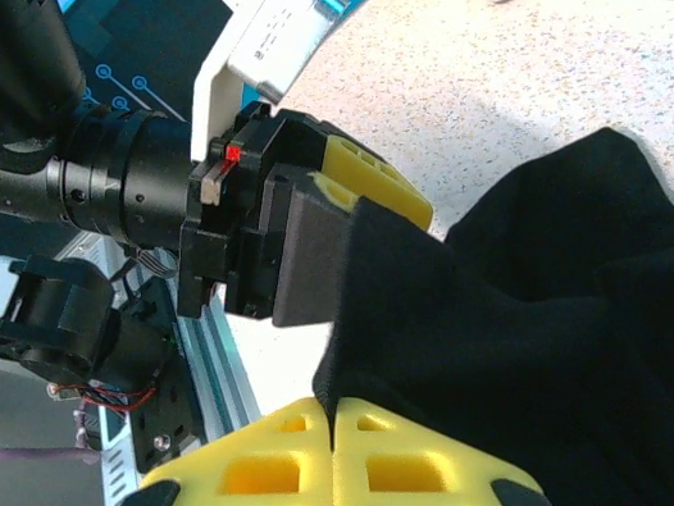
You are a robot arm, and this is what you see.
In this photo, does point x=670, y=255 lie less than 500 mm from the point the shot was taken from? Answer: Yes.
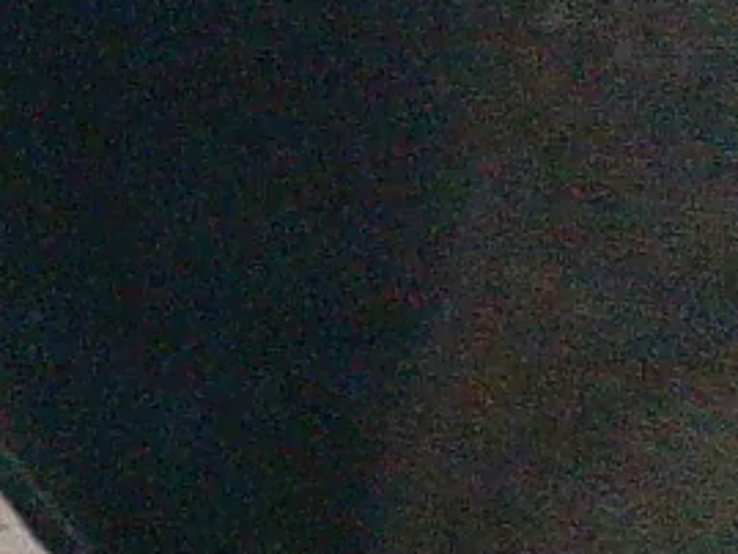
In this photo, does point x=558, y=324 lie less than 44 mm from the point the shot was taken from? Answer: No.
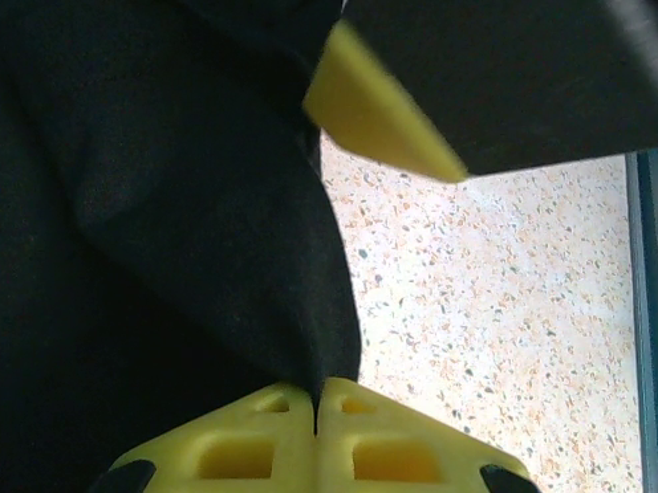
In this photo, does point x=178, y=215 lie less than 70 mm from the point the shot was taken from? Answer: No.
